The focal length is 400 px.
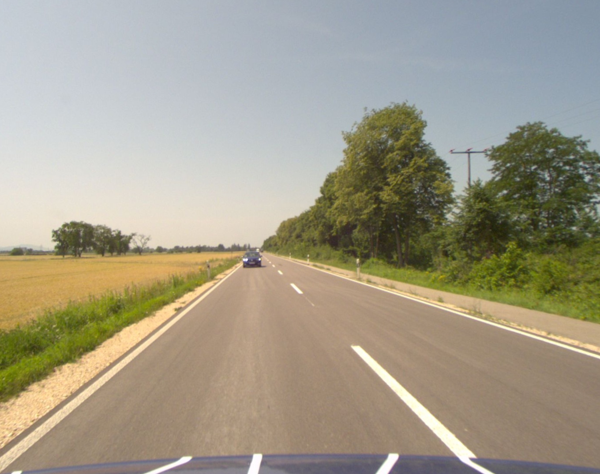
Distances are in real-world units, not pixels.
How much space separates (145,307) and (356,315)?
20.1 feet

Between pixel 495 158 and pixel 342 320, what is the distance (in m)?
48.4

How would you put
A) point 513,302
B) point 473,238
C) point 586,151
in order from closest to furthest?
point 513,302 → point 473,238 → point 586,151

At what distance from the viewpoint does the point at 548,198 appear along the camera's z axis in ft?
150

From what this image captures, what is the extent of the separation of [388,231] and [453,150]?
12405 millimetres

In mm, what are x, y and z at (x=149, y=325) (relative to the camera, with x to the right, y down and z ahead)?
(-3717, 2167, 9348)

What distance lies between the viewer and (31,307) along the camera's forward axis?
15.6 meters

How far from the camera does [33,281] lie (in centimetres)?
2990

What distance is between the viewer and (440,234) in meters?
34.4

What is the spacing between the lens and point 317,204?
63443mm

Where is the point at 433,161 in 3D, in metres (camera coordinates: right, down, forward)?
(12.62, -7.26, 41.01)

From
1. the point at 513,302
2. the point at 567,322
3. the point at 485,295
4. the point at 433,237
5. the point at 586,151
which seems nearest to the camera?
the point at 567,322

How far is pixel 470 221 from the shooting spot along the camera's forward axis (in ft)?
86.5

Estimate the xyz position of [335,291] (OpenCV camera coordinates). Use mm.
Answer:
(1293, 2167, 15882)

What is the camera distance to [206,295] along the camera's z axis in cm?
1510

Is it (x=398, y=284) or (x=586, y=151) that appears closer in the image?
(x=398, y=284)

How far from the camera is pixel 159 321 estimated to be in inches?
390

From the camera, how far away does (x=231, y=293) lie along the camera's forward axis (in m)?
15.4

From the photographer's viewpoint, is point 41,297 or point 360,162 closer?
point 41,297

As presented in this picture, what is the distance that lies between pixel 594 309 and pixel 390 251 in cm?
4366

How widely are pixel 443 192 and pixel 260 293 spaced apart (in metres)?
25.8

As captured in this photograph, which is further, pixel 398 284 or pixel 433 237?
pixel 433 237

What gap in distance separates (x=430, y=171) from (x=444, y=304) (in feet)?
83.1
